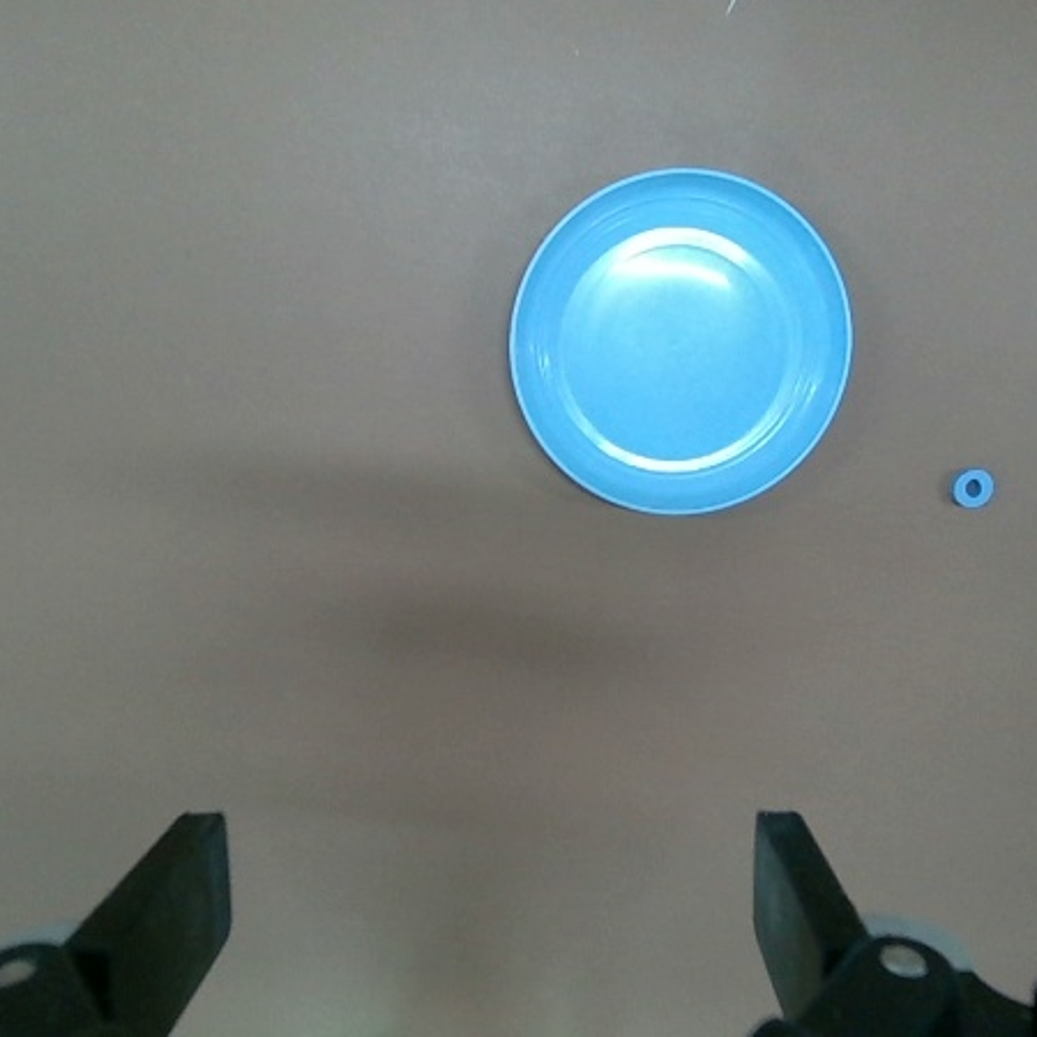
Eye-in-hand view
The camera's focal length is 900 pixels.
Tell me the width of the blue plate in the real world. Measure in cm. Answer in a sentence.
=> Measured across, the blue plate comes to 19.8 cm.
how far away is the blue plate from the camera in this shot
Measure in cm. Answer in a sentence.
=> The blue plate lies at roughly 53.0 cm from the camera.
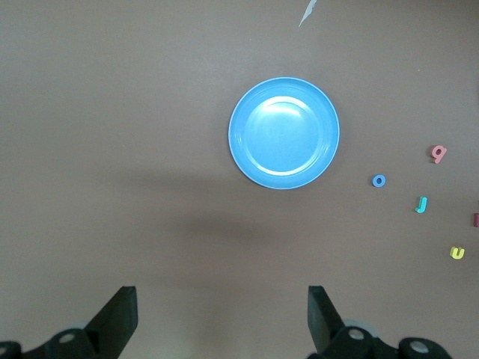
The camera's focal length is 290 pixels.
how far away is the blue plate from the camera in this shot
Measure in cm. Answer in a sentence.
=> The blue plate lies at roughly 53.0 cm from the camera.
